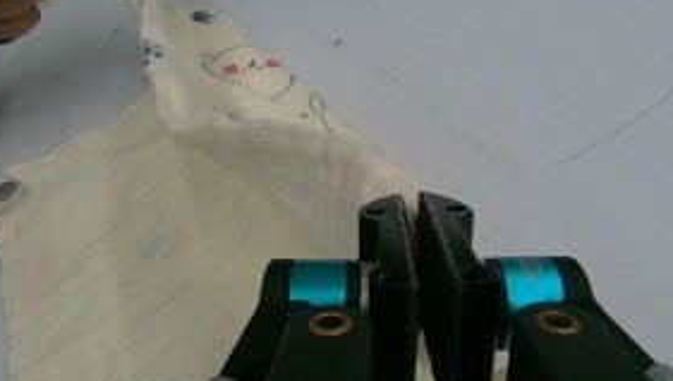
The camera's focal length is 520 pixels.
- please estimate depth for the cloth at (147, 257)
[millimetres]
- Approximately 252 millimetres
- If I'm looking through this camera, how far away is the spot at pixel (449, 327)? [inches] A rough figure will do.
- Approximately 3 inches
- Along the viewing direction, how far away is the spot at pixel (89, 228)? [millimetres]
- Approximately 279 millimetres
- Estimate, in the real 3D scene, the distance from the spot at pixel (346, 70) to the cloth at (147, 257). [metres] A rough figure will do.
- Approximately 0.15 metres
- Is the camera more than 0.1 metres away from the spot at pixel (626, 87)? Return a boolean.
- True
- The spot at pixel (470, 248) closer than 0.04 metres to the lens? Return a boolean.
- False
